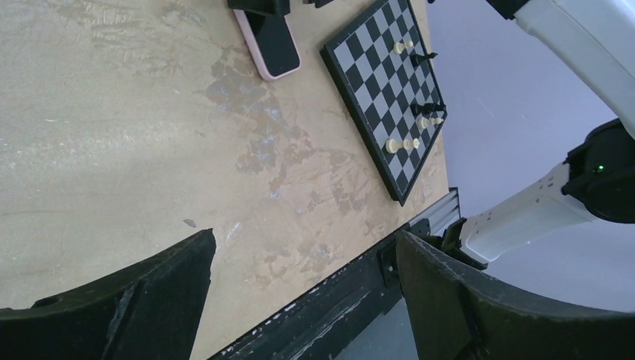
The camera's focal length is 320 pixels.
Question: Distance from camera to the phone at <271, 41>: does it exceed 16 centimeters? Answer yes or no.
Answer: Yes.

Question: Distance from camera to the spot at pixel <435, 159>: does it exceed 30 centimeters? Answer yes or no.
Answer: Yes.

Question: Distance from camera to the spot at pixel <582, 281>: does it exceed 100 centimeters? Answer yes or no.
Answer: No.

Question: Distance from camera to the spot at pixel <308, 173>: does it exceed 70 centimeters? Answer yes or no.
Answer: No.

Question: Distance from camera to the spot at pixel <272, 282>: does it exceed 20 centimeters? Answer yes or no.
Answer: Yes.

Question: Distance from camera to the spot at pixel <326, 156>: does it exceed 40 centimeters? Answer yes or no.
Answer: Yes.

